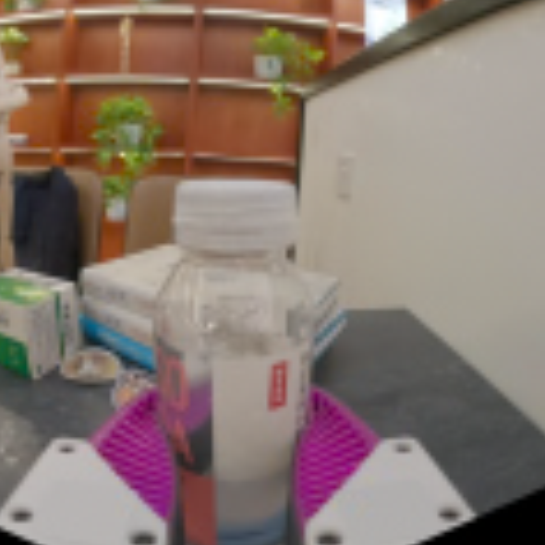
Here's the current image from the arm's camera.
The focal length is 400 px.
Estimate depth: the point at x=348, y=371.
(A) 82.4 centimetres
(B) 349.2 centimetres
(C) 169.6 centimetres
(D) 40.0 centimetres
D

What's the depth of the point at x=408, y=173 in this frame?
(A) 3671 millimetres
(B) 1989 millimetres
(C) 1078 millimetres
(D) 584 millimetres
D

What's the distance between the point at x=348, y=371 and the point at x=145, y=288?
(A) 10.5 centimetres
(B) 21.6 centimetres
B

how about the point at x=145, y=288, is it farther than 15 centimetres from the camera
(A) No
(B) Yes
B

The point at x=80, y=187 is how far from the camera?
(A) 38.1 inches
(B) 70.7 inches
A

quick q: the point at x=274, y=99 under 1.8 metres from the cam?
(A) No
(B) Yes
A

